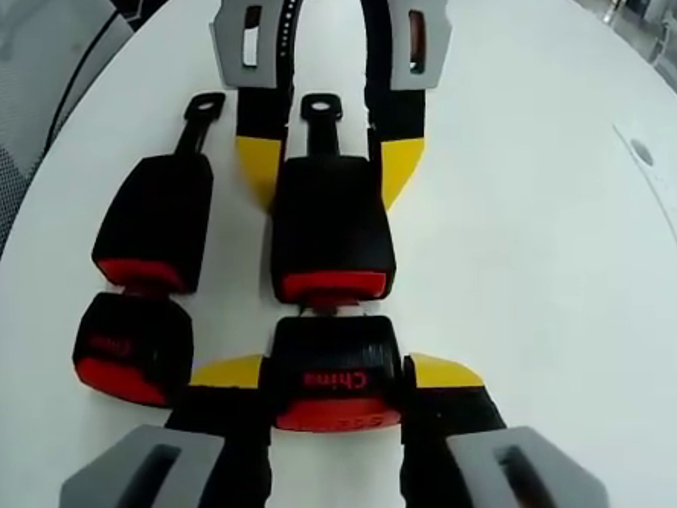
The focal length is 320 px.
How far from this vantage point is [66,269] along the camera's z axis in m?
0.142

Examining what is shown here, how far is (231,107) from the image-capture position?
0.695 feet

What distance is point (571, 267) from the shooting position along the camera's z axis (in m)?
0.176

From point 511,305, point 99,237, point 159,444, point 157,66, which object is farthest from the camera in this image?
point 157,66

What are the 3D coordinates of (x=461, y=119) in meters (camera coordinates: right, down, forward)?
(0.098, -0.102, 0.224)

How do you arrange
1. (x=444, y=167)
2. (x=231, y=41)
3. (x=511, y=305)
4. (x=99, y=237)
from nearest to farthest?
(x=231, y=41)
(x=99, y=237)
(x=511, y=305)
(x=444, y=167)

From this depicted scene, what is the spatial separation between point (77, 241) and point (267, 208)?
0.127 m

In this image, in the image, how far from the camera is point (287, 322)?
0.418ft

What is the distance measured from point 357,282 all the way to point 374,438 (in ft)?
0.231

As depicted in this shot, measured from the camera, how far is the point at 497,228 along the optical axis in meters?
0.185

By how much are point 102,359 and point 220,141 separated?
15.4cm

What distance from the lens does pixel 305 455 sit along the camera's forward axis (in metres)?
0.119

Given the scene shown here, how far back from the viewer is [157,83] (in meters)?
0.230

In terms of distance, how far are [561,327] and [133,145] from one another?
0.310 metres

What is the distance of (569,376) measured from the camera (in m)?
0.141

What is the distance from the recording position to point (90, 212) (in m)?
0.162

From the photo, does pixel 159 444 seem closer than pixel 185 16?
Yes

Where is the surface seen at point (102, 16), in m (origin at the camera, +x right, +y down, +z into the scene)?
(-0.275, -0.272, 0.221)

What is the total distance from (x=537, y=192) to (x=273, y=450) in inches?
9.05

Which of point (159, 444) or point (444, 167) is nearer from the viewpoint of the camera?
point (159, 444)

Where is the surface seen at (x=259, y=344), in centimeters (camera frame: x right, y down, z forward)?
(-3.5, 4.1, 14.0)

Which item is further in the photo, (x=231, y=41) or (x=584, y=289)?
(x=584, y=289)

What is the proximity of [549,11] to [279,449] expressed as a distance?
0.729 meters
